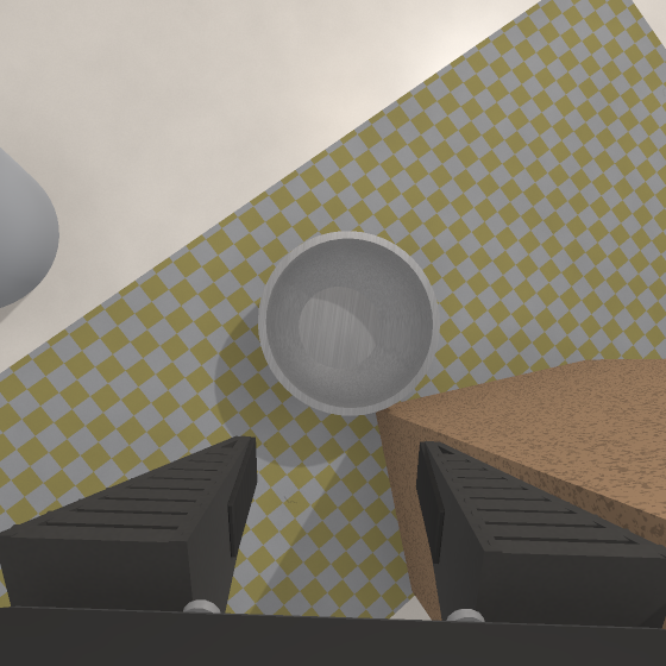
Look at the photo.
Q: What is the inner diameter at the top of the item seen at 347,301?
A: 8 centimetres
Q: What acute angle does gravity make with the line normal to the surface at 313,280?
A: 41 degrees
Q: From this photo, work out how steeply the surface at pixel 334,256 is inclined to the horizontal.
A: 61 degrees
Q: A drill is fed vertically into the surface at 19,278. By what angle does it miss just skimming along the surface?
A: 2 degrees
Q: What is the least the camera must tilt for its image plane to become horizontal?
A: 10 degrees
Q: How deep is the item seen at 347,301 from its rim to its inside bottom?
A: 3 centimetres
